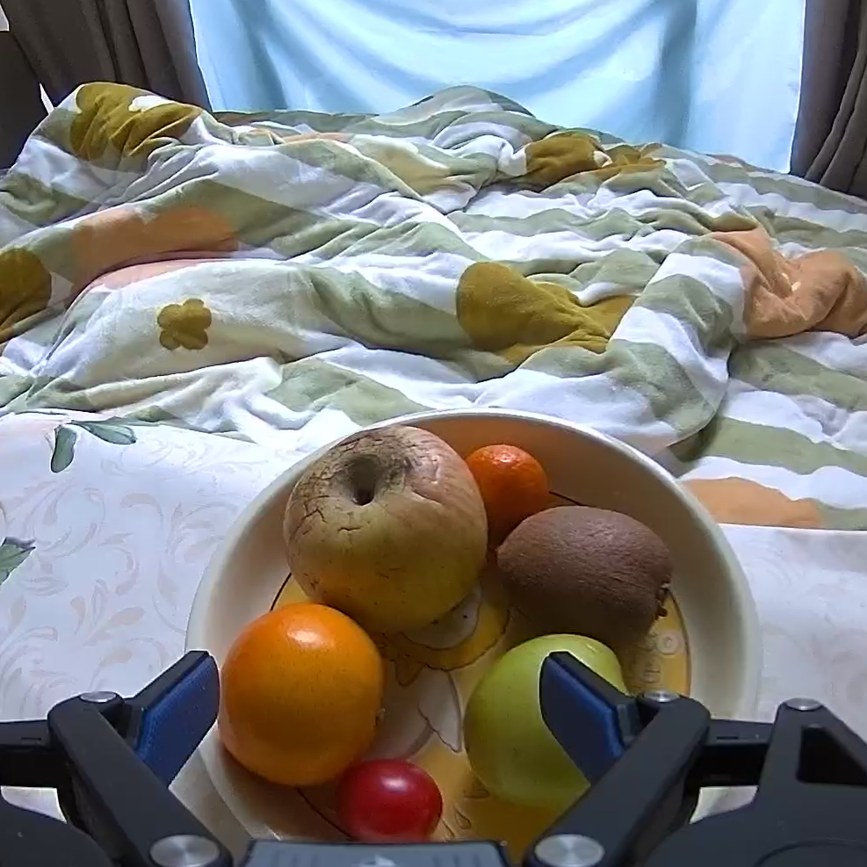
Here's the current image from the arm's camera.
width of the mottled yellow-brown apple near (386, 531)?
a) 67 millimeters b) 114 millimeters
a
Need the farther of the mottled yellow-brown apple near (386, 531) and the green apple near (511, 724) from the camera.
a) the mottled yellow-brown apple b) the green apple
a
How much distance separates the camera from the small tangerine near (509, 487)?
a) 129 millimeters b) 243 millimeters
b
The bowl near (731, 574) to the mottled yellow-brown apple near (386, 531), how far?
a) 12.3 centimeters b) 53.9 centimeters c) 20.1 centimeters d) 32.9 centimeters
a
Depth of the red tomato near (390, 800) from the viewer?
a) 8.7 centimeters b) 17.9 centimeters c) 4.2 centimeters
b
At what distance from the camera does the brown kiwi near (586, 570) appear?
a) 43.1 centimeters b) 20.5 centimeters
b
